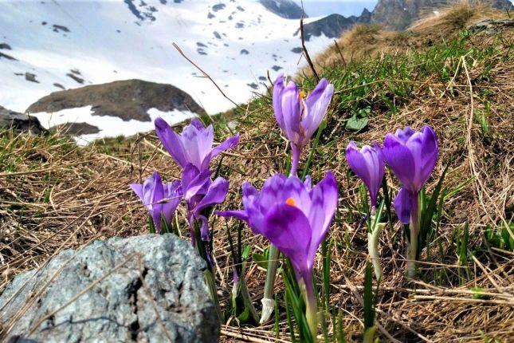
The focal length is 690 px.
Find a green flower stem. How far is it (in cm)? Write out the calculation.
Pixel: (413, 237)
Opposite edges: (410, 277), (416, 195)
Apparent size = √((416 - 410)² + (277 - 195)²) = 82 px
True size ≈ 5.0 cm
Distance = focal length × true size / apparent size = 690 × 5.0 / 82 = 42.1 cm
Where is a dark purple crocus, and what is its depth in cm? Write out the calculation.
Pixel: (292, 222)
Opposite edges: (276, 175), (315, 331)
Apparent size = √((315 - 276)² + (331 - 175)²) = 161 px
True size ≈ 7.9 cm
Distance = focal length × true size / apparent size = 690 × 7.9 / 161 = 33.9 cm
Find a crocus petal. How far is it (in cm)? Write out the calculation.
Pixel: (322, 210)
Opposite edges: (311, 260), (330, 171)
Apparent size = √((330 - 311)² + (260 - 171)²) = 91 px
True size ≈ 4.4 cm
Distance = focal length × true size / apparent size = 690 × 4.4 / 91 = 33.4 cm
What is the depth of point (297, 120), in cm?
40.4
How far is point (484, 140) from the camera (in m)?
0.583
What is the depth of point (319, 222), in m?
0.340
